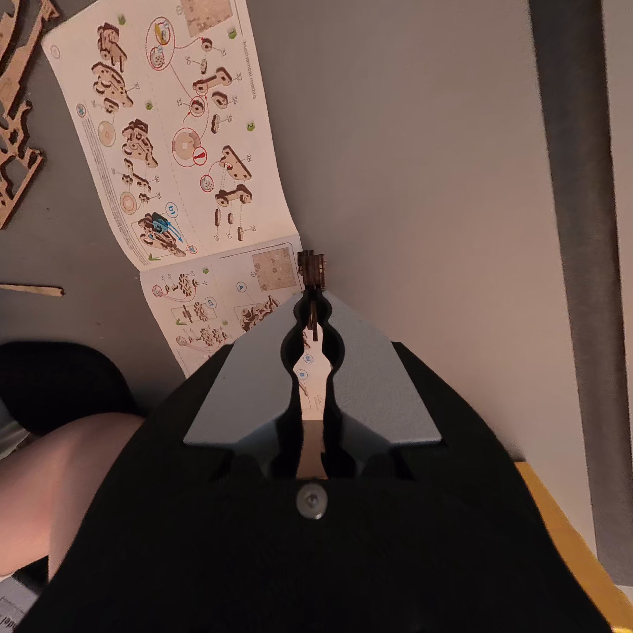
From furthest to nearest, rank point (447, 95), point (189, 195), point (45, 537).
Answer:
point (45, 537)
point (189, 195)
point (447, 95)

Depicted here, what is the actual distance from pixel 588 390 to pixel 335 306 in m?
0.18

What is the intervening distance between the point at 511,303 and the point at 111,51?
0.29 metres

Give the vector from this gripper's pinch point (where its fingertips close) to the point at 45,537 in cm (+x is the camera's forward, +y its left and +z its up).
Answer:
(6.0, 21.6, -19.0)

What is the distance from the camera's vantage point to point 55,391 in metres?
0.28

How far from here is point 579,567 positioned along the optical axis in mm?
132

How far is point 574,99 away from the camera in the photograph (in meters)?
0.12

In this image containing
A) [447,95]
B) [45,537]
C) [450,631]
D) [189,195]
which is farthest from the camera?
[45,537]

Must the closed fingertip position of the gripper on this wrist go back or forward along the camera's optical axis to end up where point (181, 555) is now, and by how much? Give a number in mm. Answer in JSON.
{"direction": "back", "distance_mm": 110}

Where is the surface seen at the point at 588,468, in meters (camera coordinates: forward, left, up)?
(0.187, -0.192, -0.107)

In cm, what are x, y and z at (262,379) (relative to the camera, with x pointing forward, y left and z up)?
(8.2, 1.6, -1.9)

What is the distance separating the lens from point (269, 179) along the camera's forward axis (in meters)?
0.16

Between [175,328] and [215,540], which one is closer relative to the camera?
[215,540]

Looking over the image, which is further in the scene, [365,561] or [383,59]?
[383,59]

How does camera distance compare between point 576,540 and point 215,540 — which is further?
point 576,540

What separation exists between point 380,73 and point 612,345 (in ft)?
0.66

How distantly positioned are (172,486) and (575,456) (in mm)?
257

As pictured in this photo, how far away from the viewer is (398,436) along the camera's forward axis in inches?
2.58

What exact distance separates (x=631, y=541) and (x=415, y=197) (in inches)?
11.88

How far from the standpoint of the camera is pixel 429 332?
17.9cm

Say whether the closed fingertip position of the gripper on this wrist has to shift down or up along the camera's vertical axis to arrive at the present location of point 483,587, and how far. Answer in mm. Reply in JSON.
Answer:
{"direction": "down", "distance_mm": 54}

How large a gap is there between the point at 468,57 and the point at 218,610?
0.677 feet

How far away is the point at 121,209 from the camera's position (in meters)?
0.20

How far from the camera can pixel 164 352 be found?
9.67 inches

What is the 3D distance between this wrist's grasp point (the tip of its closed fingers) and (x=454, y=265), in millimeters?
87

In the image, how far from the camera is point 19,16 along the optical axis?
0.548 ft

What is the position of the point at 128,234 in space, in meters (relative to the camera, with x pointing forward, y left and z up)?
(0.207, 0.147, 0.064)
